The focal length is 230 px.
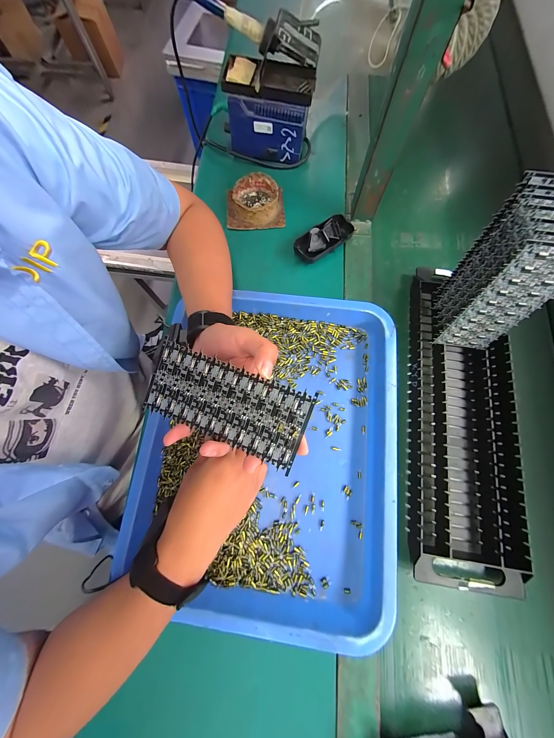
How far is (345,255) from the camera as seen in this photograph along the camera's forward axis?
1.444 feet

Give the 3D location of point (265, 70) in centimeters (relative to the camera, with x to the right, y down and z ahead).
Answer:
(-2.0, -53.5, 42.0)

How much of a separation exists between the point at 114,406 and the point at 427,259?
0.59m

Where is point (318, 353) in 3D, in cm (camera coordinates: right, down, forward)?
(6.7, -2.5, 38.1)

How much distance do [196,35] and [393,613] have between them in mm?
2052

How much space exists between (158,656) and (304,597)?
75.1cm

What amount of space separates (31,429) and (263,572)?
1.085 feet

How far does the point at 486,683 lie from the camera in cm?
28.4

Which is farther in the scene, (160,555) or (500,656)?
(500,656)

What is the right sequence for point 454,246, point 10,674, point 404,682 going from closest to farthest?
point 10,674 → point 404,682 → point 454,246

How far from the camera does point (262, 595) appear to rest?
0.978ft

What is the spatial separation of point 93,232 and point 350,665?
1.951 ft

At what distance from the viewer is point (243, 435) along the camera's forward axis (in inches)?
9.02

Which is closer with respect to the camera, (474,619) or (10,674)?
(10,674)

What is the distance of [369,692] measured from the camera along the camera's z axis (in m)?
0.28

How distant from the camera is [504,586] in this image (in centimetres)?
29.6

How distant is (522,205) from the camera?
255 mm

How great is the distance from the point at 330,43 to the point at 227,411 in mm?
670

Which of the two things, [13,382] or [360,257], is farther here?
[360,257]

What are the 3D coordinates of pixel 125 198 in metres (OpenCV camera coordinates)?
(-0.172, -0.193, 0.266)

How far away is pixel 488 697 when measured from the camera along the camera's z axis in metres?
0.28

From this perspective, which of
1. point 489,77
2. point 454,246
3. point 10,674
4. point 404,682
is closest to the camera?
point 10,674

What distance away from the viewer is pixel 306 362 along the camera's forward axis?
37.6 centimetres
